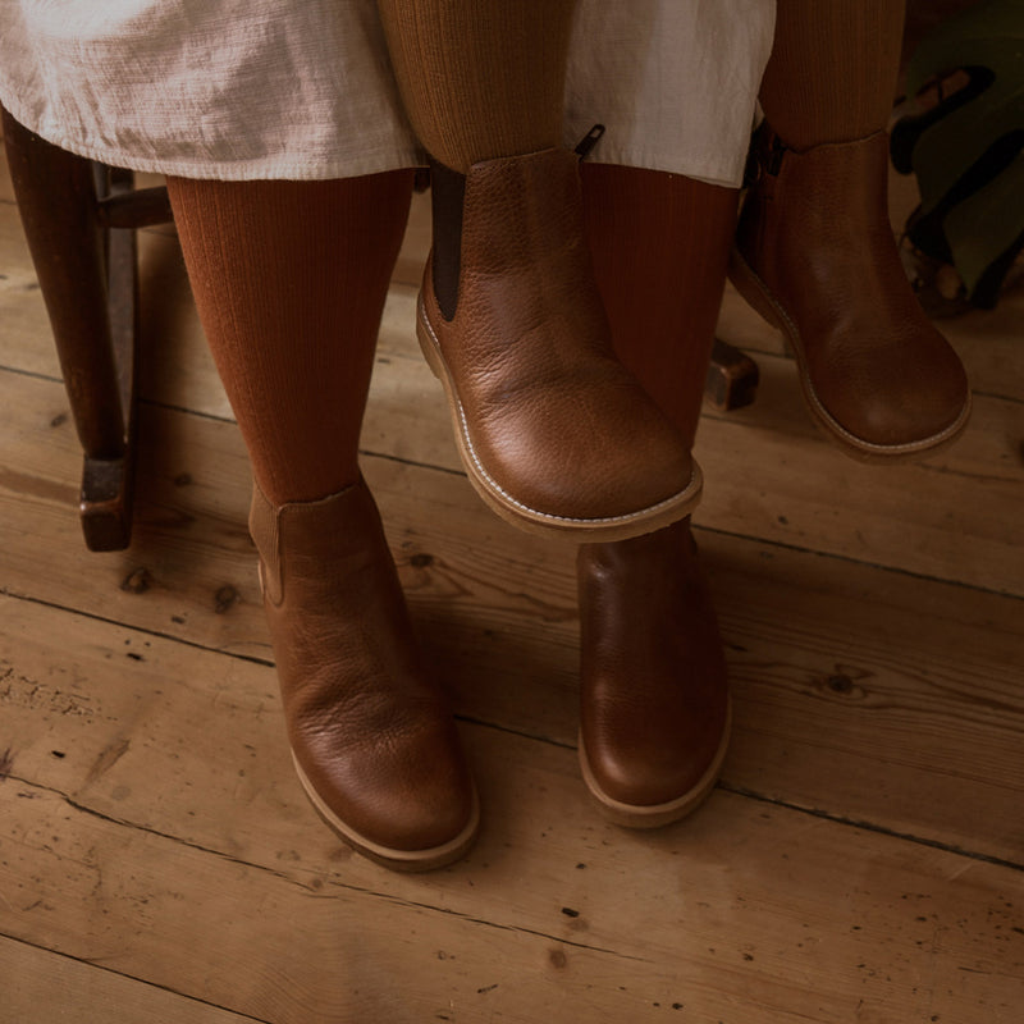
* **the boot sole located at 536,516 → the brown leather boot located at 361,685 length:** 22.1 centimeters
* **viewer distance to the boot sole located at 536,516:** 80.8 centimeters
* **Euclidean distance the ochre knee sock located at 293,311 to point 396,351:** 45.9 centimeters
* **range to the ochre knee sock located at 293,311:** 85.1 centimeters
